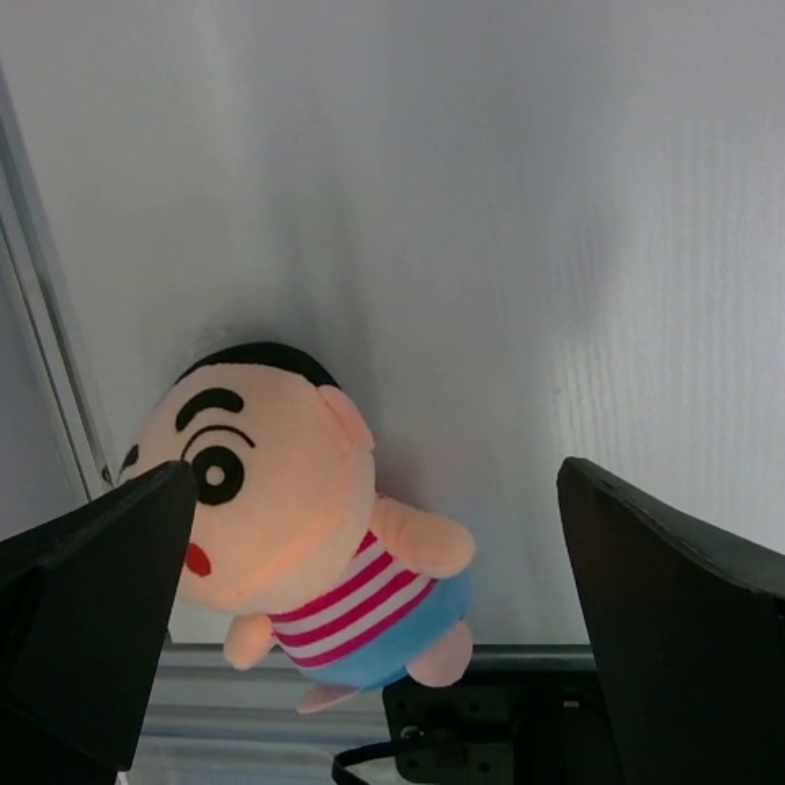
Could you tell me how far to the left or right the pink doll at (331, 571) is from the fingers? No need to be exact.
Left 17 mm.
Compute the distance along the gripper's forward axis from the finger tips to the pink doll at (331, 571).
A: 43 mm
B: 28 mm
B
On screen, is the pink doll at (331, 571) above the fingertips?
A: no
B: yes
A
